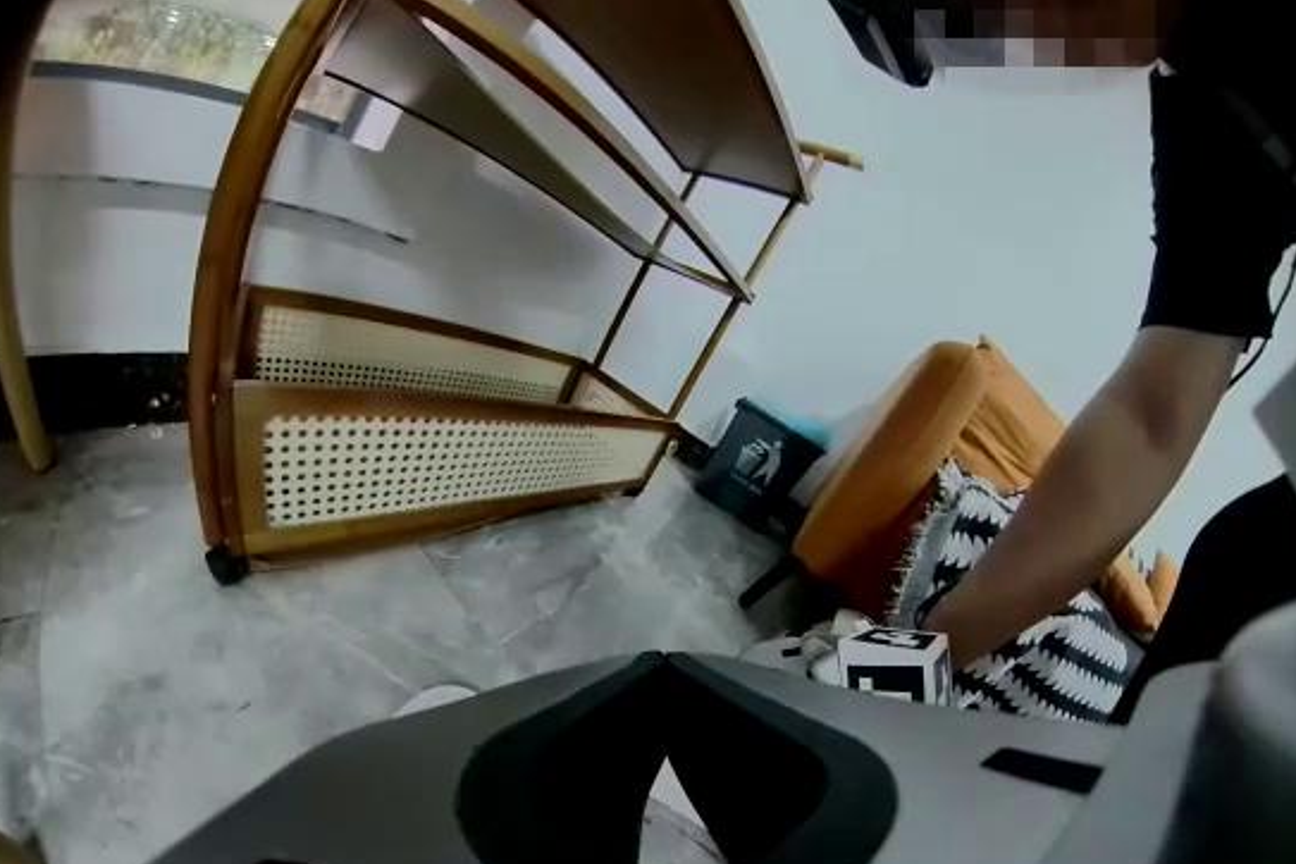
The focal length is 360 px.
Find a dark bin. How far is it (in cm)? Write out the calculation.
Pixel: (757, 461)
Edges: (718, 444), (791, 489)
Apparent size = sqrt((791 - 718)^2 + (489 - 444)^2) = 86 px
True size: about 23.5 cm
Distance = focal length * true size / apparent size = 360 * 23.5 / 86 = 98.4 cm
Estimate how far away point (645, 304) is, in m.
0.876
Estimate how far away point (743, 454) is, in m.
0.938
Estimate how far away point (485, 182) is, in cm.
41.2
